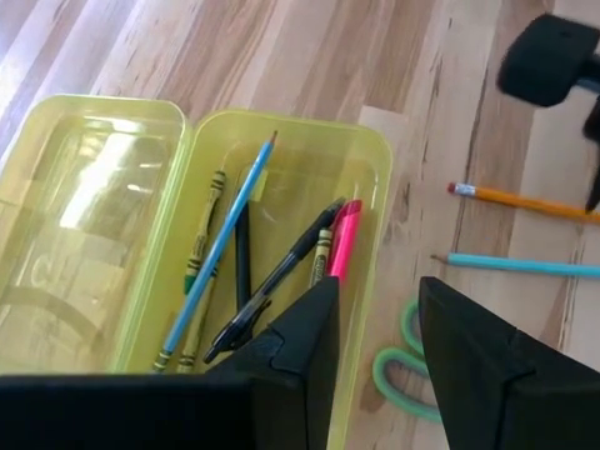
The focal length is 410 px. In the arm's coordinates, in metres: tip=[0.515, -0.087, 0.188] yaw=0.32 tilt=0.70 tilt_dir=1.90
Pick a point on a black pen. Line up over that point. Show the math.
Black pen: pixel (240, 324)
Spot straight below the gripper: (366, 347)
Gap right in the picture ≈ -0.083 m
Gap up in the picture ≈ 0.013 m
Picture right, in the arm's axes = (cos(yaw), sin(yaw)) = (cos(0.32), sin(0.32)) = (0.949, 0.315)
Picture up, in the arm's axes = (-sin(yaw), cos(yaw)) = (-0.315, 0.949)
Move = gap right × picture right + gap up × picture up = -0.083 × (0.949, 0.315) + 0.013 × (-0.315, 0.949) = (-0.083, -0.014) m
New position = tip + move = (0.515, -0.087) + (-0.083, -0.014) = (0.432, -0.101) m
Length of the move = √((-0.083)² + (-0.014)²) = 0.084 m
Lined up before moving (within 0.02 m)? 0.084 ≥ 0.02, so no
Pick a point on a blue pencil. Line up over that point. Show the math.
Blue pencil: pixel (476, 261)
Spot straight below the gripper: (366, 347)
Gap right in the picture ≈ 0.079 m
Gap up in the picture ≈ 0.057 m
Picture right, in the arm's axes = (cos(yaw), sin(yaw)) = (cos(0.32), sin(0.32)) = (0.949, 0.315)
Picture up, in the arm's axes = (-sin(yaw), cos(yaw)) = (-0.315, 0.949)
Move = gap right × picture right + gap up × picture up = 0.079 × (0.949, 0.315) + 0.057 × (-0.315, 0.949) = (0.057, 0.079) m
New position = tip + move = (0.515, -0.087) + (0.057, 0.079) = (0.572, -0.008) m
Length of the move = √(0.057² + 0.079²) = 0.097 m
Lined up before moving (within 0.02 m)? 0.097 ≥ 0.02, so no
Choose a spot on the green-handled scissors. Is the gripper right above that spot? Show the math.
Green-handled scissors: pixel (390, 355)
Spot straight below the gripper: (366, 347)
Gap right in the picture ≈ 0.016 m
Gap up in the picture ≈ -0.006 m
Picture right, in the arm's axes = (cos(yaw), sin(yaw)) = (cos(0.32), sin(0.32)) = (0.949, 0.315)
Picture up, in the arm's axes = (-sin(yaw), cos(yaw)) = (-0.315, 0.949)
Move = gap right × picture right + gap up × picture up = 0.016 × (0.949, 0.315) + (-0.006) × (-0.315, 0.949) = (0.017, -0.001) m
New position = tip + move = (0.515, -0.087) + (0.017, -0.001) = (0.532, -0.088) m
Length of the move = √(0.017² + (-0.001)²) = 0.017 m
Lined up (within 0.02 m)? 0.017 < 0.02, so yes
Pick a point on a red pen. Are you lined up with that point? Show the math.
Red pen: pixel (346, 223)
Spot straight below the gripper: (366, 347)
Gap right in the picture ≈ -0.013 m
Gap up in the picture ≈ 0.081 m
Picture right, in the arm's axes = (cos(yaw), sin(yaw)) = (cos(0.32), sin(0.32)) = (0.949, 0.315)
Picture up, in the arm's axes = (-sin(yaw), cos(yaw)) = (-0.315, 0.949)
Move = gap right × picture right + gap up × picture up = -0.013 × (0.949, 0.315) + 0.081 × (-0.315, 0.949) = (-0.038, 0.073) m
New position = tip + move = (0.515, -0.087) + (-0.038, 0.073) = (0.477, -0.014) m
Length of the move = √((-0.038)² + 0.073²) = 0.082 m
Lined up (within 0.02 m)? 0.082 ≥ 0.02, so no
